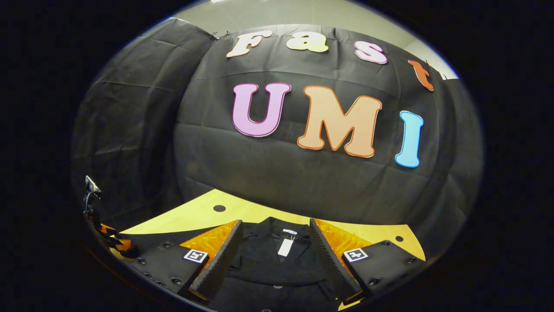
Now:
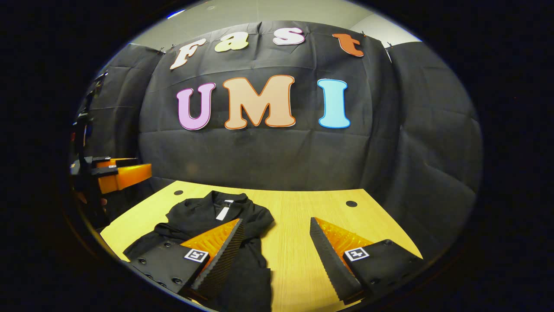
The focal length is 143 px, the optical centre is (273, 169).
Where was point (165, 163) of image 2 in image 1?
[203, 165]
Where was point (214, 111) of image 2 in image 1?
[284, 120]
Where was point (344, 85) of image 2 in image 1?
[421, 121]
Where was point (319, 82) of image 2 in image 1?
[401, 114]
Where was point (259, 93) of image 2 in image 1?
[344, 113]
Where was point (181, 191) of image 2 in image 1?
[223, 207]
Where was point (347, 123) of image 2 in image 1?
[417, 163]
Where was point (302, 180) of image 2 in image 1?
[361, 215]
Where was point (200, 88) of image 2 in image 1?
[268, 87]
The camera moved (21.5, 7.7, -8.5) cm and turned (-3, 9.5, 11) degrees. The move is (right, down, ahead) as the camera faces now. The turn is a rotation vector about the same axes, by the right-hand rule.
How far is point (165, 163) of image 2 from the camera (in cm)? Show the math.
In image 1: (203, 165)
Lens distortion: too large to triangulate
Depth by eye ≈ 75.9 cm
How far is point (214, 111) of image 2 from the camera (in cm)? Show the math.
In image 1: (284, 120)
Lens distortion: too large to triangulate
Depth by eye ≈ 64.3 cm
